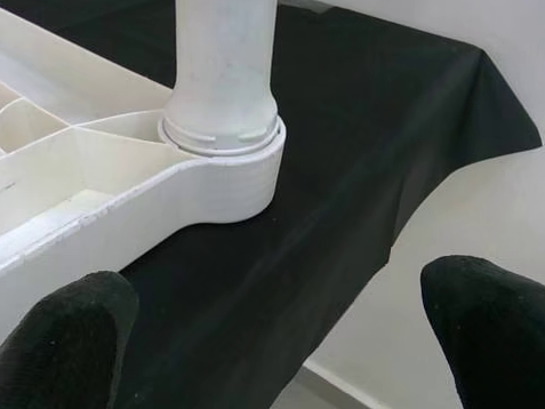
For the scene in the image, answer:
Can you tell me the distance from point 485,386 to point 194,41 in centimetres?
15.2

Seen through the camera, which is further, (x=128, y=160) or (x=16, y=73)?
(x=16, y=73)

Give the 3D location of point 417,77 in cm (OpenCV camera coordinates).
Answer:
(11.6, -10.2, 38.6)

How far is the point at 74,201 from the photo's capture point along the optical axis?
8.13 inches

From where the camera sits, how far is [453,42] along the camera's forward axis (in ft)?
1.463

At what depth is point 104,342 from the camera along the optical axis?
0.254 ft

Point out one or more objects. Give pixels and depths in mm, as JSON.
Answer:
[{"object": "black-draped bench", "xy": [336, 217], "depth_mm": 248}]

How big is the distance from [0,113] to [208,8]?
0.117 metres

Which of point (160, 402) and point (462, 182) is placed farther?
point (462, 182)

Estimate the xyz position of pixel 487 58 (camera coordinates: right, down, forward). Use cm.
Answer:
(19.1, -13.0, 43.2)

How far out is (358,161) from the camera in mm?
280

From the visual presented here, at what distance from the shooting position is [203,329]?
17.6 centimetres

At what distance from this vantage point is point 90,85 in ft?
0.905

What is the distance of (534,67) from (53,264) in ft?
1.466

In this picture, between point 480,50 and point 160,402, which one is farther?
point 480,50

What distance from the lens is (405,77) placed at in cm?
38.3

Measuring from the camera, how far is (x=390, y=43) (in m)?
0.434

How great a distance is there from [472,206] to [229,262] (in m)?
0.410
